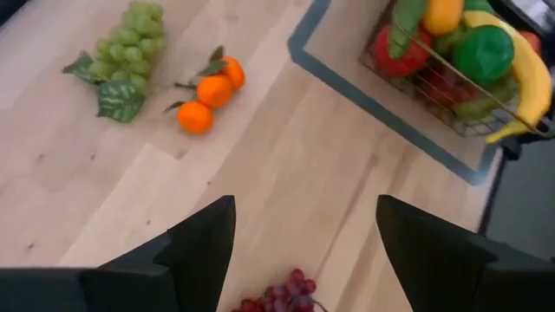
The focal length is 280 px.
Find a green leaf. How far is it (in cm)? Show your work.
Pixel: (120, 95)
Opposite edges: (120, 80), (120, 121)
Apparent span = 121 - 80 = 41 px
True span ≈ 4.7 cm
Distance = focal length · true span / apparent span = 280 · 4.7 / 41 = 32.1 cm
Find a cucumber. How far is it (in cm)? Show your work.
Pixel: (408, 17)
Opposite edges: (392, 21), (415, 31)
Apparent span = √((415 - 392)² + (31 - 21)²) = 25 px
True span ≈ 3.4 cm
Distance = focal length · true span / apparent span = 280 · 3.4 / 25 = 38.1 cm
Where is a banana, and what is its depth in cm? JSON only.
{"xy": [531, 72], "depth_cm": 36.4}
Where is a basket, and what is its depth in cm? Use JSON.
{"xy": [414, 85], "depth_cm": 46.4}
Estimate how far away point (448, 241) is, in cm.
6.7
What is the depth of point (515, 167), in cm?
51.9
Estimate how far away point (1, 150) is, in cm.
30.5
